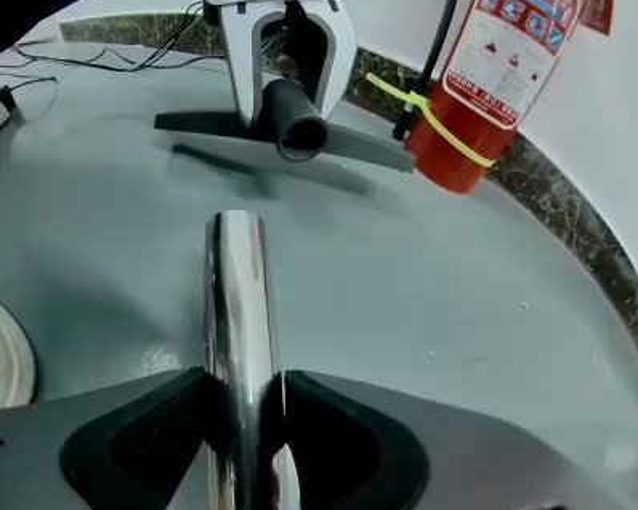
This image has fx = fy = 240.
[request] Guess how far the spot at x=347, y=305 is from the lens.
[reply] approx. 211 millimetres
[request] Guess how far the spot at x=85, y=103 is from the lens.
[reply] approx. 251 millimetres
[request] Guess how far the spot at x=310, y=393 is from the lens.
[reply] approx. 82 millimetres
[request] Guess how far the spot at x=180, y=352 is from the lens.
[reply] approx. 146 millimetres
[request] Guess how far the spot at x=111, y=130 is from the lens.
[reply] approx. 233 millimetres
